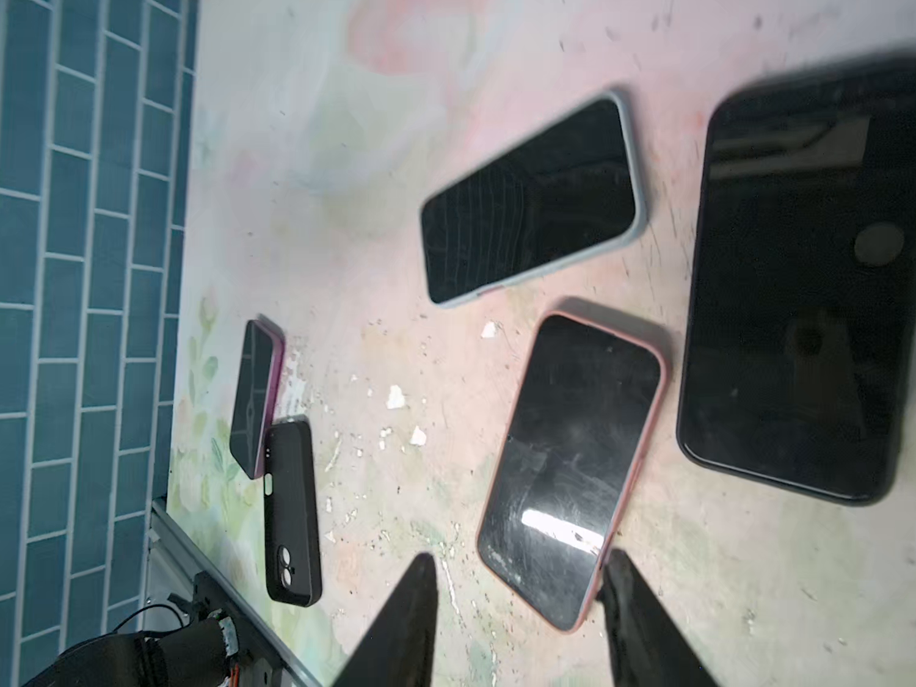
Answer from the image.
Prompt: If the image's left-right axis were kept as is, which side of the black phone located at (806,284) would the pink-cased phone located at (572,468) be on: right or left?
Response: Left.

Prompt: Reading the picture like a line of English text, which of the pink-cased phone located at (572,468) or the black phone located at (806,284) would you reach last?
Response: The black phone.

